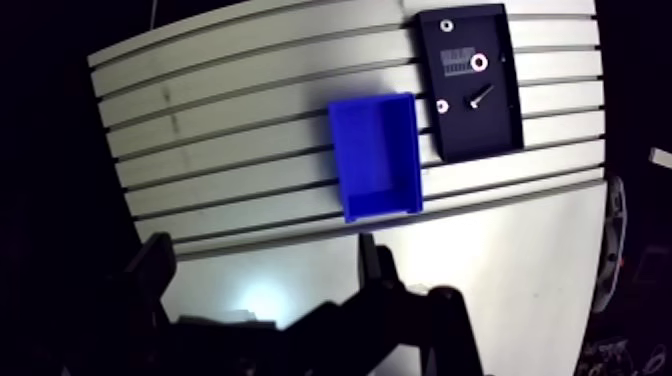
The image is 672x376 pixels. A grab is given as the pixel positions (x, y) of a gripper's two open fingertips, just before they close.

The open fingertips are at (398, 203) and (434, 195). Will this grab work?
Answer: No

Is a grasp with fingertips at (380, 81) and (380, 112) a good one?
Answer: Yes

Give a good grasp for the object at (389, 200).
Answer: [[390, 140], [427, 134]]

